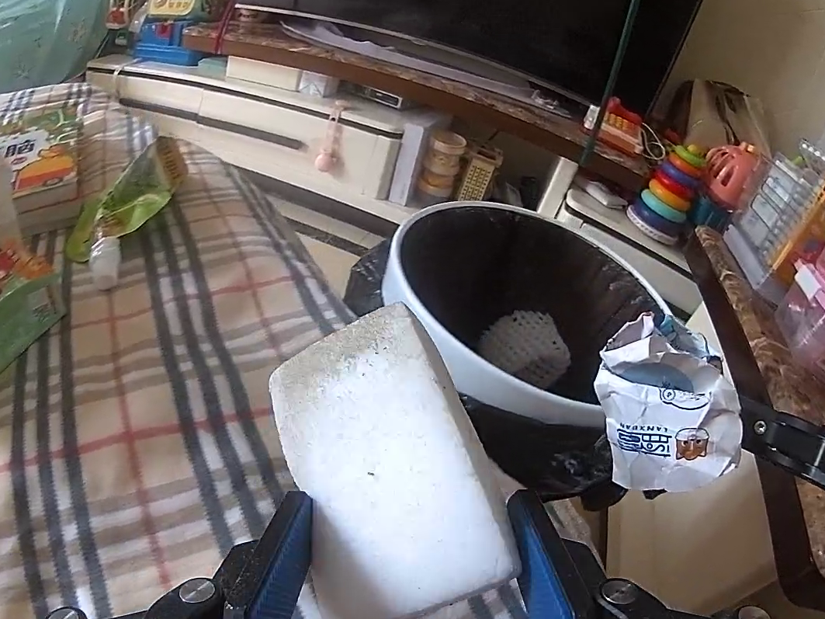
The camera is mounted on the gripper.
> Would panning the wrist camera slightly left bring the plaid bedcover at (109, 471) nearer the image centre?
yes
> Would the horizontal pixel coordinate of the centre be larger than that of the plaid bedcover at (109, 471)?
yes
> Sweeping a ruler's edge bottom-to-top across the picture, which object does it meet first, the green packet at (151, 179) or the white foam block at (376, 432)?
the white foam block
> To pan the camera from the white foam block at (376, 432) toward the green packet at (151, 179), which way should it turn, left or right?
left
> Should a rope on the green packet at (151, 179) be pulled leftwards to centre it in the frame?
no
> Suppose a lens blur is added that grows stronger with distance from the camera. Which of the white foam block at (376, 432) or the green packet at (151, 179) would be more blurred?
the green packet
